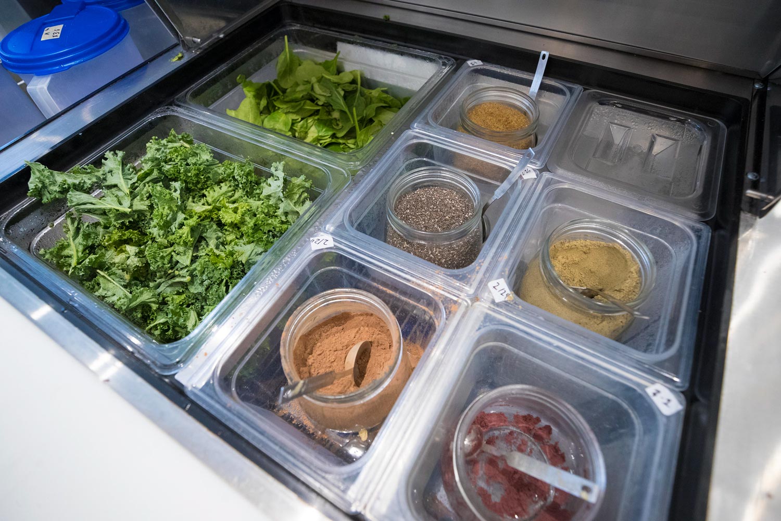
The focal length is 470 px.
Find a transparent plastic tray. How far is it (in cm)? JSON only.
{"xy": [261, 371], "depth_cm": 35.4}
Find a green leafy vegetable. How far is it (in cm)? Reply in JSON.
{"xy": [168, 226], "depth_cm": 41.6}
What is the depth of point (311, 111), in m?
0.540
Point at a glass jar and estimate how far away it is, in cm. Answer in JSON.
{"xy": [362, 397], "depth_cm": 30.2}
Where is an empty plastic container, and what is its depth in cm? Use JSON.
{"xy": [644, 151], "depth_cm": 45.2}
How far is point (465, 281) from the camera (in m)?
0.355
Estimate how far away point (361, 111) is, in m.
0.534
